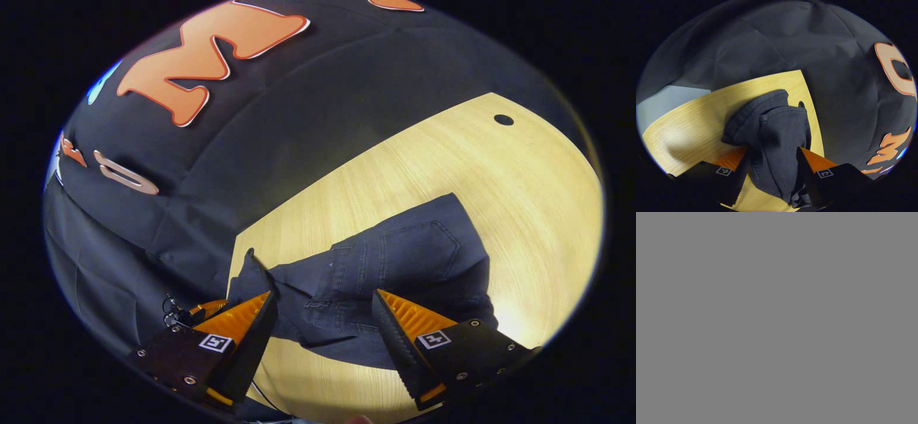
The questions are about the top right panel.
### Need depth of the spot at pixel (x=728, y=166) from the camera. Answer in cm. Digits only.
7

### How far from the spot at pixel (x=702, y=65) is the spot at pixel (x=817, y=92)? Answer in cm. Digits only.
73

### Which has the larger distance to the camera, the spot at pixel (x=719, y=152) or the spot at pixel (x=702, y=65)?
spot at pixel (x=702, y=65)

### What's the range from the camera to the spot at pixel (x=784, y=101)? Answer in cm. Digits only.
23

### Tell me the distance from the camera to the spot at pixel (x=724, y=59). Answer in cm. Digits only.
42

